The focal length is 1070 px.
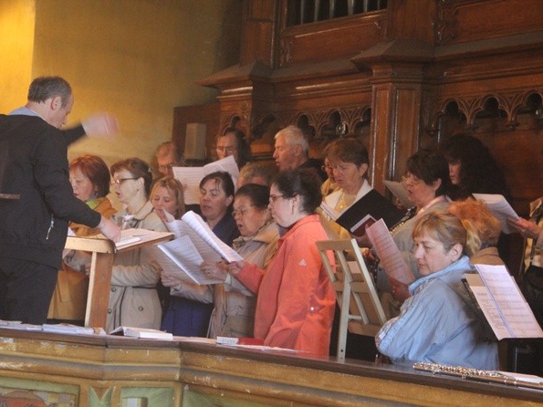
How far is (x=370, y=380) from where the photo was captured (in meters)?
2.73

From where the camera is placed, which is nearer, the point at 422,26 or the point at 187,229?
the point at 187,229

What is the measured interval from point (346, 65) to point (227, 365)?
16.2 feet

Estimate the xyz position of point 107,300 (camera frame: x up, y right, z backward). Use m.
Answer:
(-0.45, -0.76, -4.92)

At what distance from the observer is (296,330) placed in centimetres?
474

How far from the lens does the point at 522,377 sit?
112 inches

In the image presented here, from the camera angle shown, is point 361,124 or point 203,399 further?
point 361,124

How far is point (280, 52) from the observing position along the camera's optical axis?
27.5ft

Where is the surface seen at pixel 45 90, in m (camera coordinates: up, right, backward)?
(0.53, -1.06, -4.98)

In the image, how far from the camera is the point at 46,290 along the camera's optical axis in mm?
4765

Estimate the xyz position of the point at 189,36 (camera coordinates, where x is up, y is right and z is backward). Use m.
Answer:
(1.52, -0.75, -9.75)

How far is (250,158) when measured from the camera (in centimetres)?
785

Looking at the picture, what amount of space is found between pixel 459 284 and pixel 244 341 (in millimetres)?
866

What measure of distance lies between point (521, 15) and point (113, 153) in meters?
4.06

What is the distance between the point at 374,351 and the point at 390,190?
134 centimetres

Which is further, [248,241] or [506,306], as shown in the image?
[248,241]

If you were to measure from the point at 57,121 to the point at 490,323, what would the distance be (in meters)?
2.35

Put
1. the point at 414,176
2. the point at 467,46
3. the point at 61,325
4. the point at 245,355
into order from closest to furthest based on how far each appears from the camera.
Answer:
the point at 245,355, the point at 61,325, the point at 414,176, the point at 467,46

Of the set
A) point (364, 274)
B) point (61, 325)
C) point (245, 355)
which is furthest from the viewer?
point (364, 274)

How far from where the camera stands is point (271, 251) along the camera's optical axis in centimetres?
551

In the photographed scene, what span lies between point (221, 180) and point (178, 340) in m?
3.08

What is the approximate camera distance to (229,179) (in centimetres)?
634

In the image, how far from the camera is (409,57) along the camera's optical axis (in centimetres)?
699
